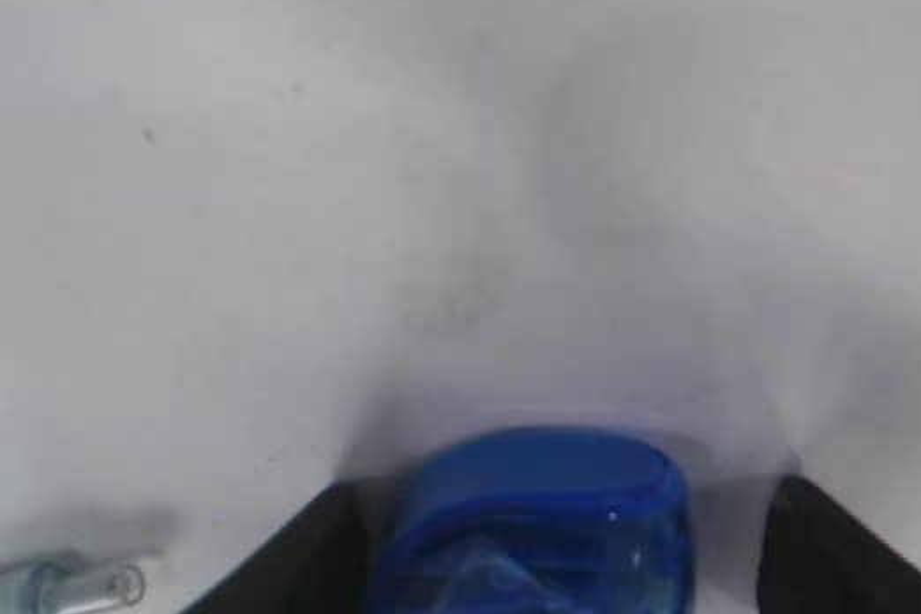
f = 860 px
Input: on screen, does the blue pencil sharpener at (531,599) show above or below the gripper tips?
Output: below
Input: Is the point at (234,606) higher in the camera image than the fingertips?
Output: no
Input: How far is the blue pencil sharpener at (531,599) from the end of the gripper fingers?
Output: 21 mm
